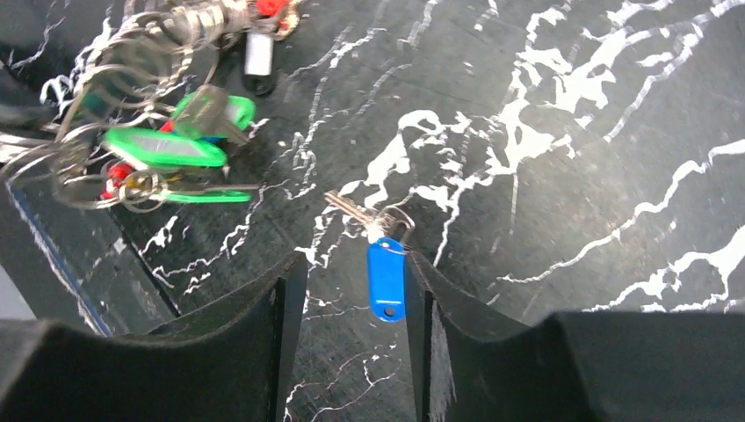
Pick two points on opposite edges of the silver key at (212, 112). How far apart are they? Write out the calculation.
Actual span ≈ 2.1 cm
Edge pixels: (210, 136), (215, 86)
Apparent span = √((215 − 210)² + (136 − 86)²) = 50 px
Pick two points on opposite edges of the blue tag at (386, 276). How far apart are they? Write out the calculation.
Actual span ≈ 4.8 cm
Edge pixels: (386, 237), (386, 321)
Apparent span = 321 − 237 = 84 px
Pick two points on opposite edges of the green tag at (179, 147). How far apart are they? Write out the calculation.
Actual span ≈ 4.2 cm
Edge pixels: (105, 147), (219, 147)
Apparent span = 219 − 105 = 114 px
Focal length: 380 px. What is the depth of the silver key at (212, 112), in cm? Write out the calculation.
Depth = focal length × actual span ÷ apparent span = 380 × 2.1 ÷ 50 = 16.0 cm
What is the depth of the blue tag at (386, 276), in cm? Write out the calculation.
Depth = focal length × actual span ÷ apparent span = 380 × 4.8 ÷ 84 = 21.7 cm
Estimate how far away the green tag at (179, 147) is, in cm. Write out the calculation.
Depth = focal length × actual span ÷ apparent span = 380 × 4.2 ÷ 114 = 14.0 cm
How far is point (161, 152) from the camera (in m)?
0.136
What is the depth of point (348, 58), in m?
0.206
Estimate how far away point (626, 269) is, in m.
0.177
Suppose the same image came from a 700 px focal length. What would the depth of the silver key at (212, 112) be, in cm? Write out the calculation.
Depth = focal length × actual span ÷ apparent span = 700 × 2.1 ÷ 50 = 29.4 cm
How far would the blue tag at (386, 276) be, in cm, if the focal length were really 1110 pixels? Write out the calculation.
Depth = focal length × actual span ÷ apparent span = 1110 × 4.8 ÷ 84 = 63.4 cm
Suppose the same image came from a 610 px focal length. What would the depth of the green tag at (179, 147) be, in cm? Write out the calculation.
Depth = focal length × actual span ÷ apparent span = 610 × 4.2 ÷ 114 = 22.5 cm
